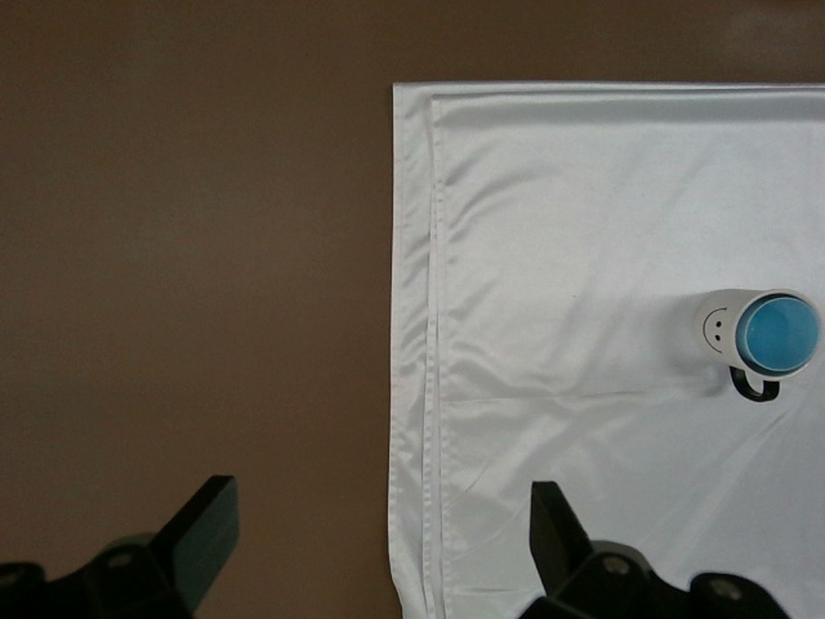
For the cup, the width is 0.115 m.
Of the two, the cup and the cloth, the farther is the cloth.
